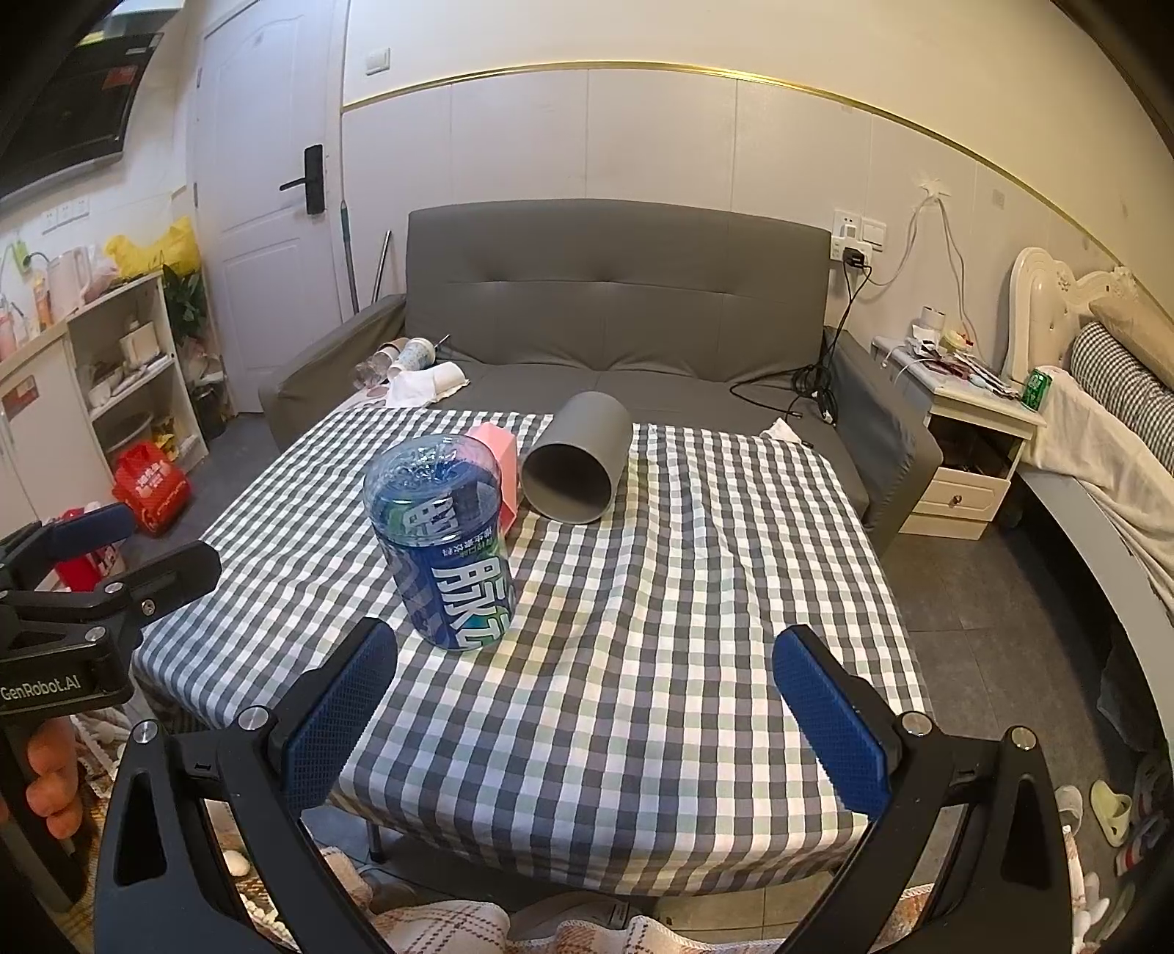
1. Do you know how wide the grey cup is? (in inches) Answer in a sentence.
The width of the grey cup is 2.5 inches.
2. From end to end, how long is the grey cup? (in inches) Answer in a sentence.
The actual length of the grey cup is close to 4.4 inches.
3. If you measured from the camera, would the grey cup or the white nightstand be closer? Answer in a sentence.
Of the two, the grey cup and the white nightstand, the one nearest the camera is the grey cup.
